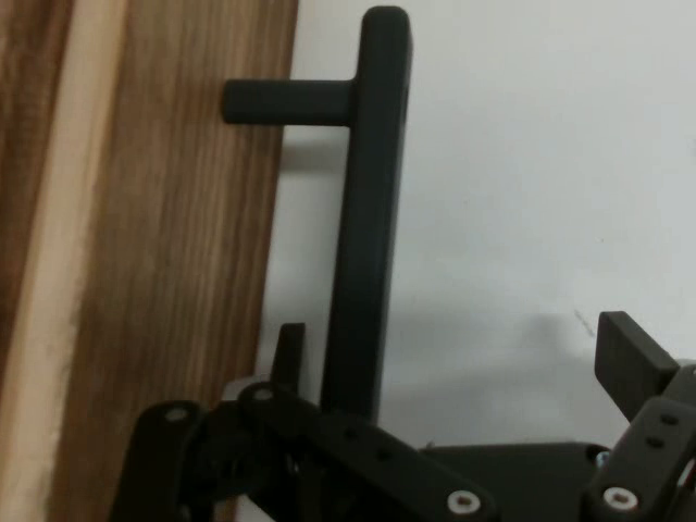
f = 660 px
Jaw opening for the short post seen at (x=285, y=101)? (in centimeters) 1.2 centimeters.
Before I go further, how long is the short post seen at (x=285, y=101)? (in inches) 1.5 inches.
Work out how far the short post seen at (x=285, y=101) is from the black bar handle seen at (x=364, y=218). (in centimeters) 4.1 centimeters.
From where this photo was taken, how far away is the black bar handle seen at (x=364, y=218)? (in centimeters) 17.3 centimeters.
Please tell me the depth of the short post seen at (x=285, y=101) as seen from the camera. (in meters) 0.184 meters.
